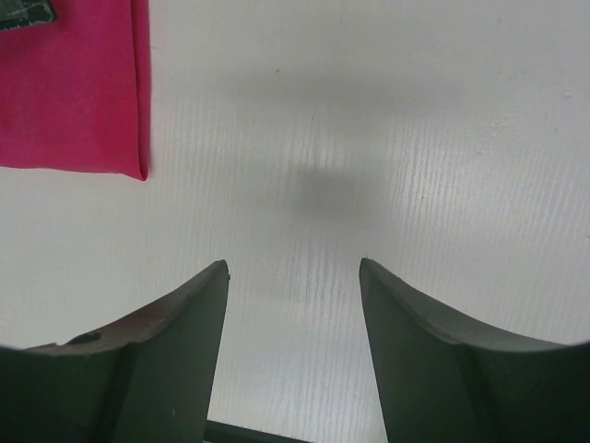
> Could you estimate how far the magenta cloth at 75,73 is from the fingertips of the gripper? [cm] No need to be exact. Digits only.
20
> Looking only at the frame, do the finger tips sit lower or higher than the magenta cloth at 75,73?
lower
